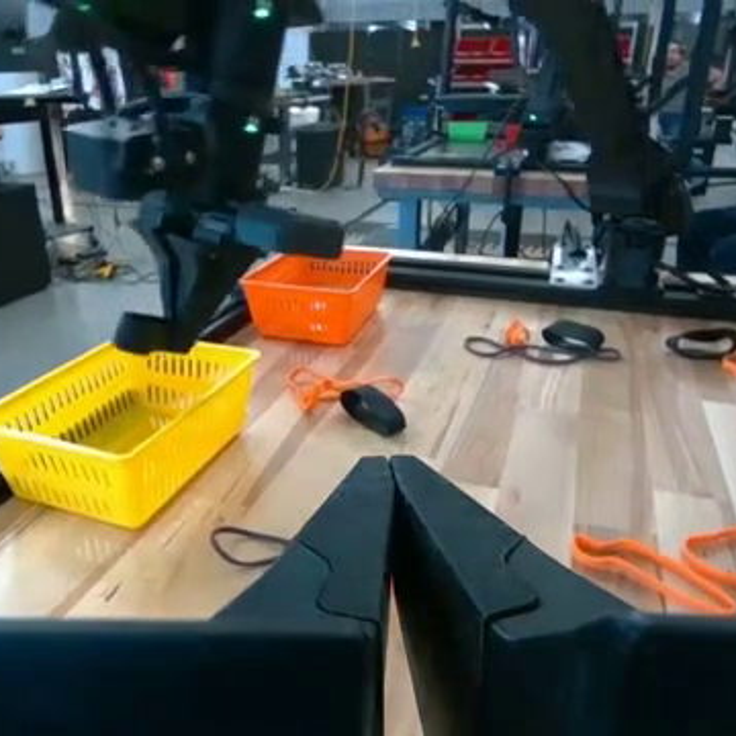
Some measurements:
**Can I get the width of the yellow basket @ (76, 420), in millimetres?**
Maybe 164 mm.

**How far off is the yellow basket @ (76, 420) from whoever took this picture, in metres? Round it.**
Close to 0.44 m.

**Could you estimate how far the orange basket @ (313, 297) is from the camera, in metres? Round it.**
The depth is 0.60 m.

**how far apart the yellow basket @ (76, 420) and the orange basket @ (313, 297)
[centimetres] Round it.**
Around 25 cm.

